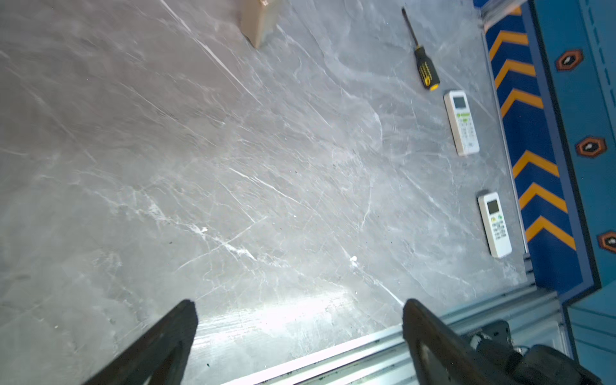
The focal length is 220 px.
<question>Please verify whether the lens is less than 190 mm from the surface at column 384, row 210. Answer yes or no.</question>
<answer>No</answer>
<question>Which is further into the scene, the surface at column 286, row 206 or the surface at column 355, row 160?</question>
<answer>The surface at column 355, row 160</answer>
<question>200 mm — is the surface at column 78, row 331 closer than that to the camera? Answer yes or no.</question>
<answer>No</answer>
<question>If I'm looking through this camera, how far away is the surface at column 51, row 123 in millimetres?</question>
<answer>270 mm</answer>
